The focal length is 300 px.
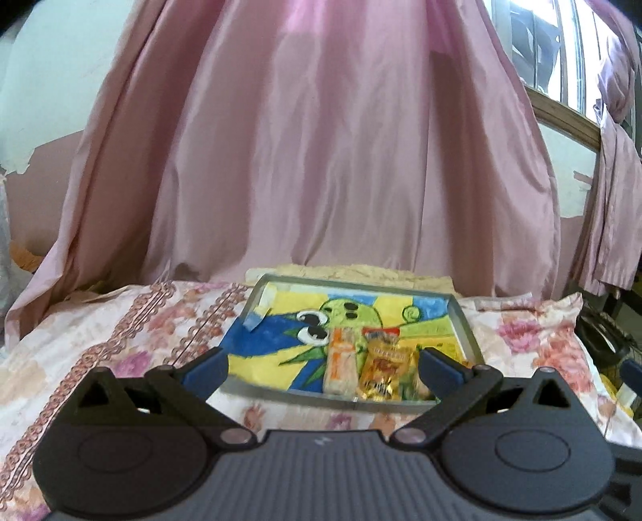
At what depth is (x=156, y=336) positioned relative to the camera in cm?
38.8

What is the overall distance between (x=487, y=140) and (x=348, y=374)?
429 millimetres

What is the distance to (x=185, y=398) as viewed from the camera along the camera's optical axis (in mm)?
73

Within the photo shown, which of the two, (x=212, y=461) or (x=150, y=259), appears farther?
(x=150, y=259)

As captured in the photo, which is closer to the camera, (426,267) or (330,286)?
(330,286)

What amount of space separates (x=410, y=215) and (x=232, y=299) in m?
0.39

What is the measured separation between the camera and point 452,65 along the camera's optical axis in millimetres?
478

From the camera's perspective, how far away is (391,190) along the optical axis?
22.48 inches

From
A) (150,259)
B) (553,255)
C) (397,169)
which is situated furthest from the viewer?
(150,259)

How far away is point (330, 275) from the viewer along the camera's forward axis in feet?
2.08

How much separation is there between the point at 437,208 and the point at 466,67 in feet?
1.02

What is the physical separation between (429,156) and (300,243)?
0.34 meters

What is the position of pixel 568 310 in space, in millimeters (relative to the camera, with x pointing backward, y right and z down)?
(-427, 472, 62)

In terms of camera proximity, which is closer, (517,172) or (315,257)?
(517,172)

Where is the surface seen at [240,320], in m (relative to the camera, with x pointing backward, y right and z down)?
(-0.415, -0.120, 0.061)

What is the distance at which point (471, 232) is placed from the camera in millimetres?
582

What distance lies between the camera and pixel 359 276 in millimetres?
648

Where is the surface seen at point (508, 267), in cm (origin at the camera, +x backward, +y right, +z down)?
(-48.2, 34.7, -2.1)

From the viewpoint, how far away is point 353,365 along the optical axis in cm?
33.3

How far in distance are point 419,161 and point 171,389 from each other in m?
0.57

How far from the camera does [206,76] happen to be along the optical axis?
40.1cm

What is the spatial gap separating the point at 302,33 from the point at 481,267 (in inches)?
24.52

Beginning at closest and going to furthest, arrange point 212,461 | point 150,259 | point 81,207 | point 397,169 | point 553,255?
point 212,461 → point 81,207 → point 553,255 → point 397,169 → point 150,259
